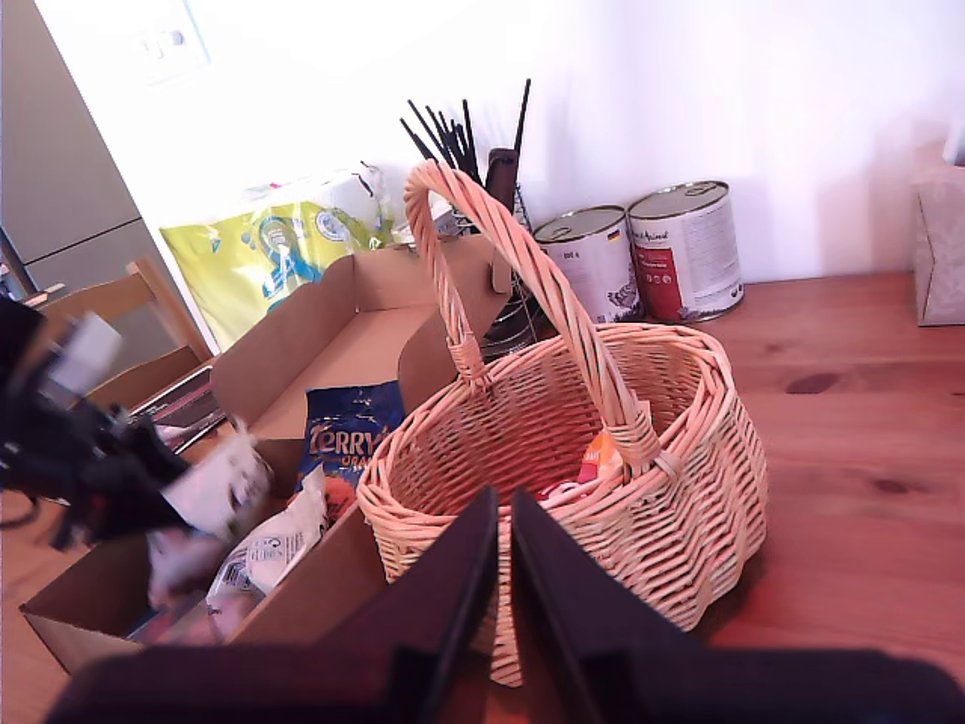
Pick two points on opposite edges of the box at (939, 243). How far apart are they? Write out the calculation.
Actual size ≈ 14.4 cm
Opposite edges: (939, 145), (939, 325)
Size in pixels = 325 - 145 = 180 px
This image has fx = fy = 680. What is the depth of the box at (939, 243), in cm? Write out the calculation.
Depth = focal length * actual size / size in pixels = 680 * 14.4 / 180 = 54.4 cm
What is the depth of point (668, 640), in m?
0.079
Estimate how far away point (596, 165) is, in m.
0.730
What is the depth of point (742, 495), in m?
0.341
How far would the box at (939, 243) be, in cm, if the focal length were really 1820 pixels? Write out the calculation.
Depth = focal length * actual size / size in pixels = 1820 * 14.4 / 180 = 145.6 cm
